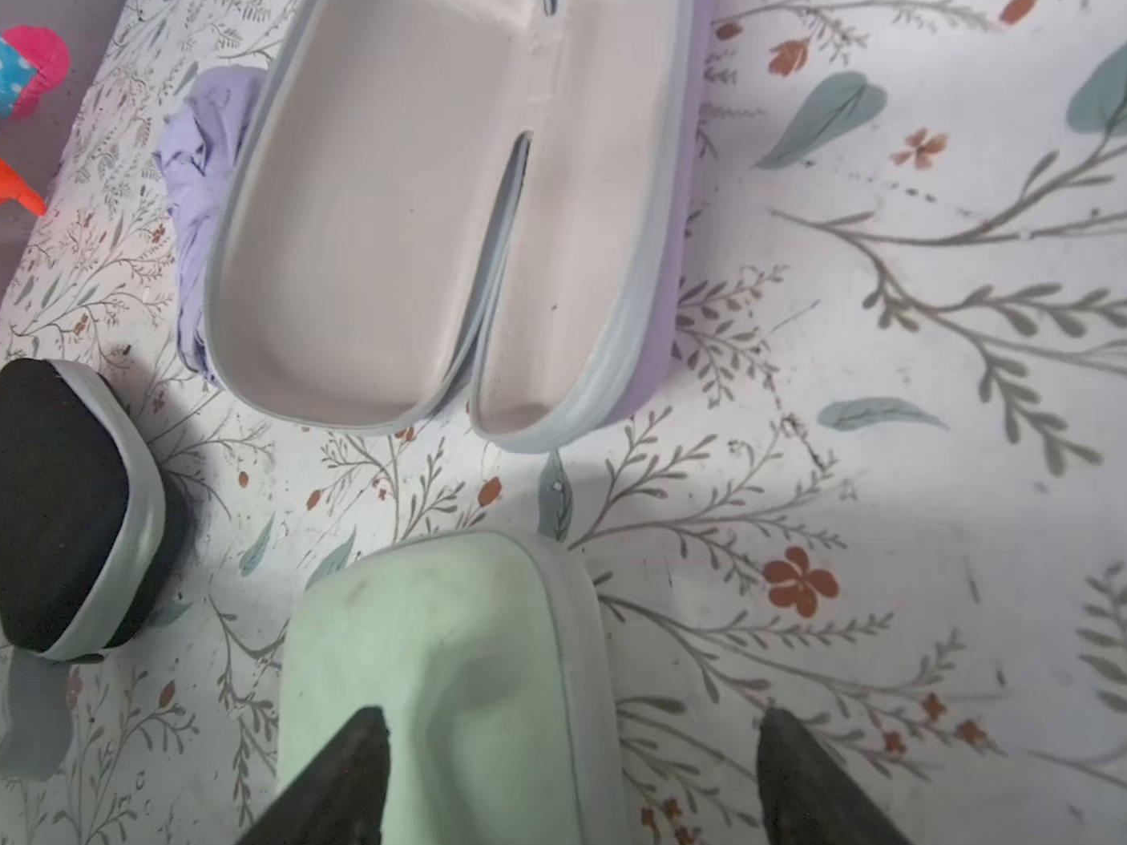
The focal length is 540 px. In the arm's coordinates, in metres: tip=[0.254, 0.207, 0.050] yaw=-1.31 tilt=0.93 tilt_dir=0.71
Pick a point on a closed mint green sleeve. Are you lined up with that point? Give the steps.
Closed mint green sleeve: pixel (444, 632)
Where the gripper would land if it went straight down: (658, 719)
Gap right in the picture ≈ -0.030 m
Gap up in the picture ≈ 0.017 m
Picture right, in the arm's axes = (cos(yaw), sin(yaw)) = (cos(-1.31), sin(-1.31)) = (0.258, -0.966)
Picture up, in the arm's axes = (-sin(yaw), cos(yaw)) = (0.966, 0.258)
Move = gap right × picture right + gap up × picture up = -0.030 × (0.258, -0.966) + 0.017 × (0.966, 0.258) = (0.009, 0.033) m
New position = tip + move = (0.254, 0.207) + (0.009, 0.033) = (0.263, 0.240) m
Distance to move = √(0.009² + 0.033²) = 0.034 m
Lined up (within 0.02 m)? 0.034 ≥ 0.02, so no
